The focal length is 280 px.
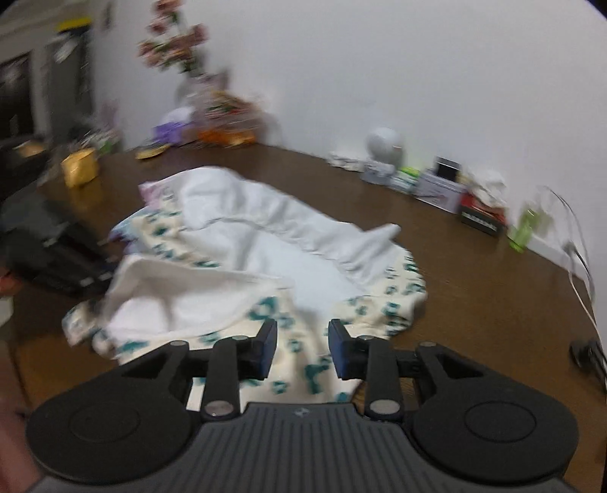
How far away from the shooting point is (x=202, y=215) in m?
0.360

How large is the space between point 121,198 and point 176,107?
81.8cm

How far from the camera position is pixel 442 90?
0.490 metres

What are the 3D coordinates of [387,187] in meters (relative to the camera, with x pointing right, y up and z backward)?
(0.190, 0.169, -0.631)

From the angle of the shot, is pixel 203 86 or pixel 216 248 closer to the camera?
pixel 216 248

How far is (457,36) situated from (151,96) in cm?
147.7

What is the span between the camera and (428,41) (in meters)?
0.442

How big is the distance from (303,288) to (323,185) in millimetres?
354

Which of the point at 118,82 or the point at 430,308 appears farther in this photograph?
the point at 118,82

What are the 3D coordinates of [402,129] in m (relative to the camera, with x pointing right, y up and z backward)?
(0.230, 0.309, -0.599)

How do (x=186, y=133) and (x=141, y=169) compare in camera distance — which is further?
(x=186, y=133)

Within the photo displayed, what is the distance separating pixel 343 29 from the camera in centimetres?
53.9

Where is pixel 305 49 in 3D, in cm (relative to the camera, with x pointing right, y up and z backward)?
(0.2, 57.9, -63.0)

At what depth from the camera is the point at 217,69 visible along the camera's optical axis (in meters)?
0.850

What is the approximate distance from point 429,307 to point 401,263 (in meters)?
0.080

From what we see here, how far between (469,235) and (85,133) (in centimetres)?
307.0

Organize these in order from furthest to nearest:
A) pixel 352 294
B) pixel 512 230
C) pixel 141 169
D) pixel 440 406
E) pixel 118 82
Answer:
pixel 118 82 → pixel 141 169 → pixel 512 230 → pixel 352 294 → pixel 440 406

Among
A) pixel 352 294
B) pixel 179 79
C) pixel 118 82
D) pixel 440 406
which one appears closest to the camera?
pixel 440 406

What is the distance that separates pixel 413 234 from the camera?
47.8 centimetres

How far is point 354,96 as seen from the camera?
630 millimetres

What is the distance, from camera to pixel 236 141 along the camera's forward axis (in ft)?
2.641

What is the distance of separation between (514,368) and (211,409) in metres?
0.358

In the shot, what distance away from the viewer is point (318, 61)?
63.1cm
